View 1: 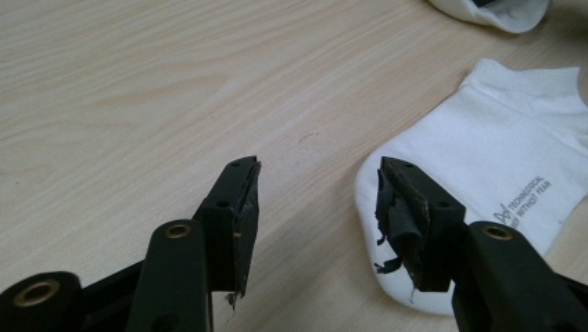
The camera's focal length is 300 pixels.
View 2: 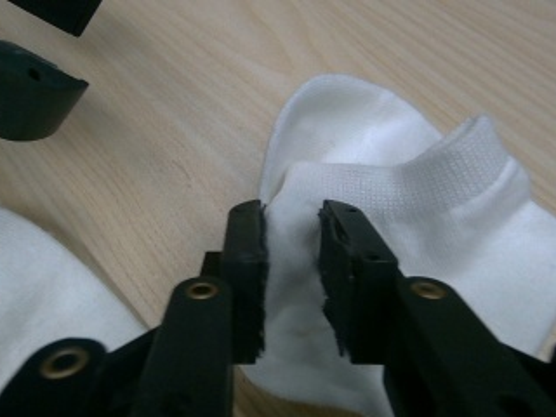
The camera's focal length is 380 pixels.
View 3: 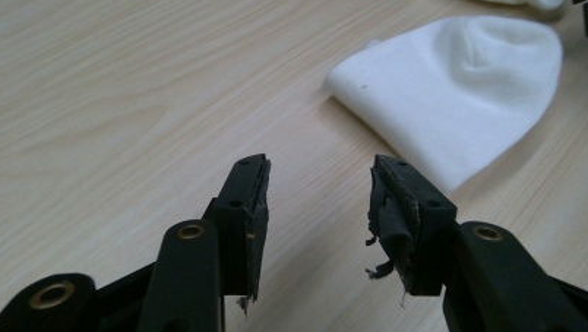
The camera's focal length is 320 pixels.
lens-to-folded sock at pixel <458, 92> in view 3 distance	16 centimetres.
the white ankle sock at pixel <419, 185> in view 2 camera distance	10 centimetres.
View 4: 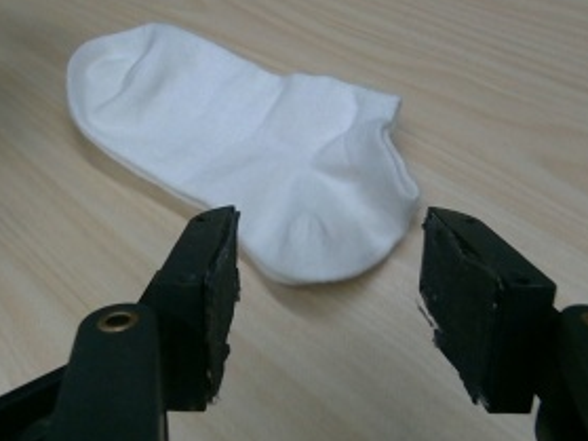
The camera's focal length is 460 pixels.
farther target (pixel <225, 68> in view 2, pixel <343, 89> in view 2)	Pixel <225, 68> in view 2.
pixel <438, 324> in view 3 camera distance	12 centimetres.
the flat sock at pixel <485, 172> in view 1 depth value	15 centimetres.
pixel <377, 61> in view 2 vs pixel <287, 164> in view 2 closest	Pixel <287, 164> in view 2.
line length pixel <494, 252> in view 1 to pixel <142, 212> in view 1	12 centimetres.
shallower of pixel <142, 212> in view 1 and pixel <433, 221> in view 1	Pixel <433, 221> in view 1.
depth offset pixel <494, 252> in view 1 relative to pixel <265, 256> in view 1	-6 centimetres.
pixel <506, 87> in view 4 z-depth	22 centimetres.
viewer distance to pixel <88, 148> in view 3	15 centimetres.
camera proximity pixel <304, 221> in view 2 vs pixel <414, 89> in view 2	Pixel <304, 221> in view 2.
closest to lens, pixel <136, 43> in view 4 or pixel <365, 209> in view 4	Pixel <365, 209> in view 4.
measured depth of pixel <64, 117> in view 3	16 centimetres.
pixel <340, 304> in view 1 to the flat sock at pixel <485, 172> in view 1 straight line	10 centimetres.
